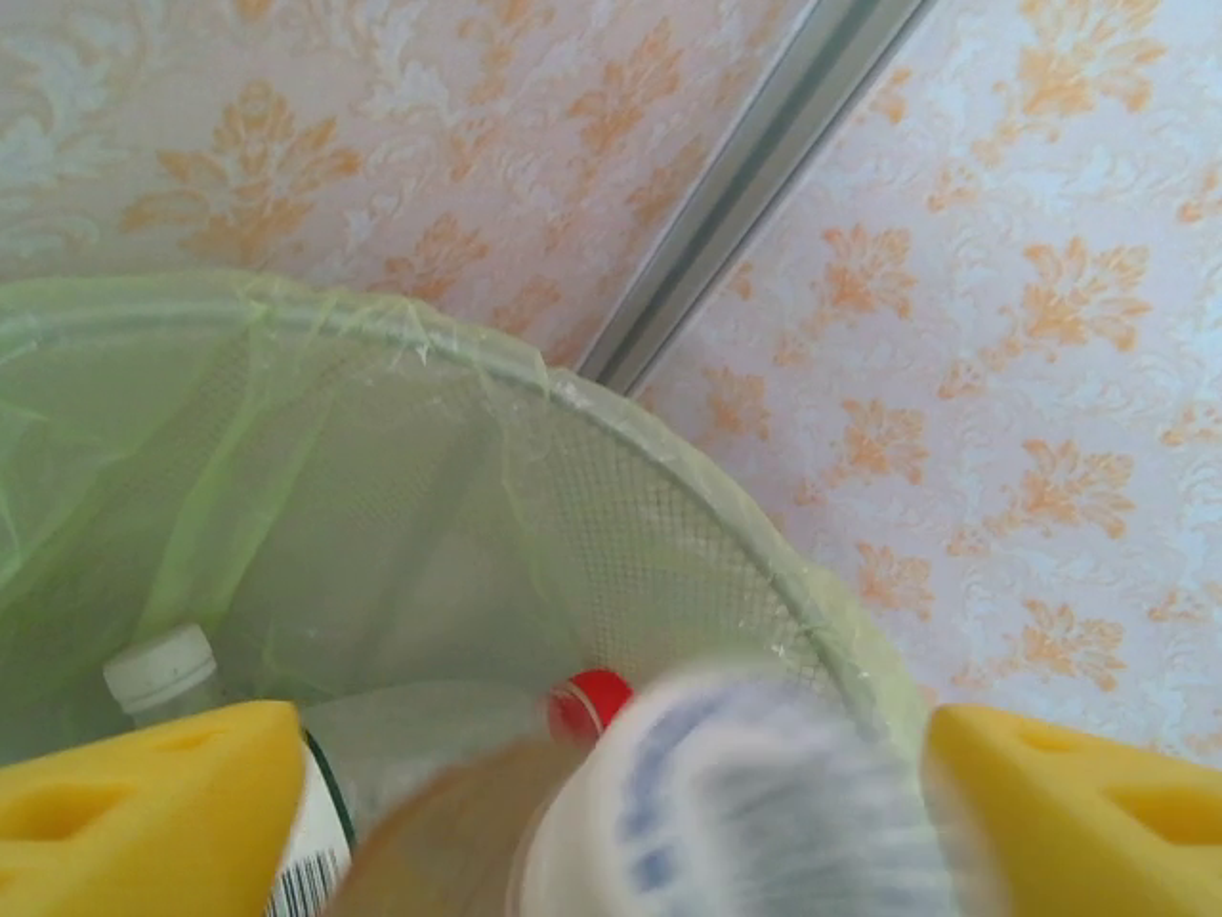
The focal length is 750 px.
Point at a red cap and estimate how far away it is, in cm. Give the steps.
Location: (598, 702)
Edges: (559, 734), (611, 670)
Span in the image = sqrt((611 - 559)**2 + (734 - 670)**2) = 82 px
Real span ~ 2.5 cm
Distance = focal length * real span / span in the image = 750 * 2.5 / 82 = 22.9 cm
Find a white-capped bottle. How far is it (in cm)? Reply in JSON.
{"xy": [165, 673], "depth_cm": 25.8}
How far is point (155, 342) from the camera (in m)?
0.151
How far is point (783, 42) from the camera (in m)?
0.312
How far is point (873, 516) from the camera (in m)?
0.443
